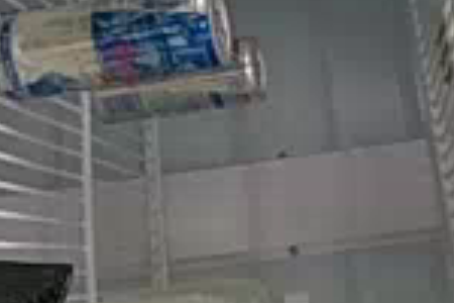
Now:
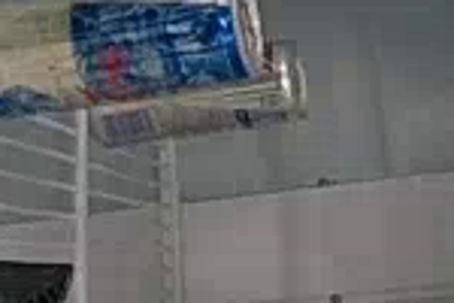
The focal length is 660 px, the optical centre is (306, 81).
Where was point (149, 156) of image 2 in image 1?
[137, 134]
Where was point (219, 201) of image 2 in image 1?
[195, 172]
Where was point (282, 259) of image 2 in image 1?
[249, 218]
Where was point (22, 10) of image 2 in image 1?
[54, 17]
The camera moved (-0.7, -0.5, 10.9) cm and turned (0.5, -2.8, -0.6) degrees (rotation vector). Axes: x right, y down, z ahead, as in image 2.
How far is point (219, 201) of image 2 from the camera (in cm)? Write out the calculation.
Match in image 1: (195, 172)
Lens distortion: small
Corrected for the turn = (195, 172) rotated by (-0.5, 2.8, 0.6) degrees = (227, 176)
Shift in y = 176 - 201 = -25 px
Pixels from centre = 176 - 81 = 95 px
Depth = (focal length * move down - pixels from centre * move ahead) / shift = (660 * (-0.5) - 95 * 10.9) / (-25) = (-330 - 1035.5) / (-25) = -1365.5 / (-25) = 54.6 cm
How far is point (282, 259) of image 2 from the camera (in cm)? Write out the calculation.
Match in image 1: (249, 218)
Lens distortion: small
Corrected for the turn = (249, 218) rotated by (-0.5, 2.8, 0.6) degrees = (280, 223)
Shift in y = 223 - 259 = -36 px
Pixels from centre = 223 - 81 = 142 px
Depth = (focal length * move down - pixels from centre * move ahead) / shift = (660 * (-0.5) - 142 * 10.9) / (-36) = (-330 - 1547.8) / (-36) = -1877.8 / (-36) = 52.2 cm
